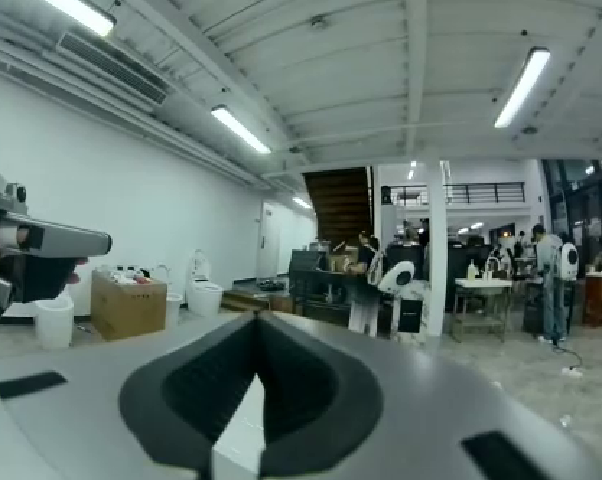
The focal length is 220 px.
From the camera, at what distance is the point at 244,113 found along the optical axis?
251.4cm

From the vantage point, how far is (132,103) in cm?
170.5

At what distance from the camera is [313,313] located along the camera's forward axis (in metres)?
3.63

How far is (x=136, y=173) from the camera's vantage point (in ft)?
7.72

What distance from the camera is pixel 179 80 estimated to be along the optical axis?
5.792 ft

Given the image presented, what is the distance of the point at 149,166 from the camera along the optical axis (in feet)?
8.28

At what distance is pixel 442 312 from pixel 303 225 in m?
4.46

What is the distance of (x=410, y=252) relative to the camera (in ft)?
11.46

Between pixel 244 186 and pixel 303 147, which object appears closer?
pixel 303 147

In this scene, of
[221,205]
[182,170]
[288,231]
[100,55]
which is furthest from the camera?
[288,231]

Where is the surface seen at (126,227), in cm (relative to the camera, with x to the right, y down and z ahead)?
(-229.4, -9.9, 231.9)

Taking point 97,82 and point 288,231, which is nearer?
point 97,82

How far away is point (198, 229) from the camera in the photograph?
3.56 meters

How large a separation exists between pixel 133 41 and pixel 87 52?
529 millimetres

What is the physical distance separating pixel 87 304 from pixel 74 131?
2.12 metres

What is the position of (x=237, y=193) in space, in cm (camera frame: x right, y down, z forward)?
(-138.2, -100.0, 452.7)

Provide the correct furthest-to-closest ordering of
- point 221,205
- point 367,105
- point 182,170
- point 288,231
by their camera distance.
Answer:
point 288,231
point 221,205
point 182,170
point 367,105

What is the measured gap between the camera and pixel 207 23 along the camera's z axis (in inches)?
44.90

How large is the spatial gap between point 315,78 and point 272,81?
0.47 m

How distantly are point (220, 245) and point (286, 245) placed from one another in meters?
2.81

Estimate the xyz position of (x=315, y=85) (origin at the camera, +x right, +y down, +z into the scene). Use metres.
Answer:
(0.216, -1.679, 2.043)

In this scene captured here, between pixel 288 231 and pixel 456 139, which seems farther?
pixel 288 231

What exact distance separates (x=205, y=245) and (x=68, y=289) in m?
2.35
